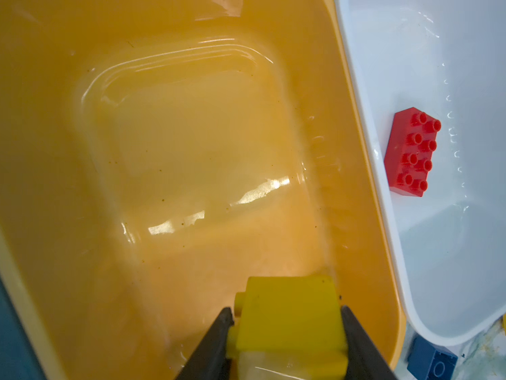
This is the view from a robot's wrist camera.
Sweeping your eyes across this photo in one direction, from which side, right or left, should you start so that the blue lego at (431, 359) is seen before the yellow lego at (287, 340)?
Right.
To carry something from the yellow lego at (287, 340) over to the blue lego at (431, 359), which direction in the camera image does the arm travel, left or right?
Right.
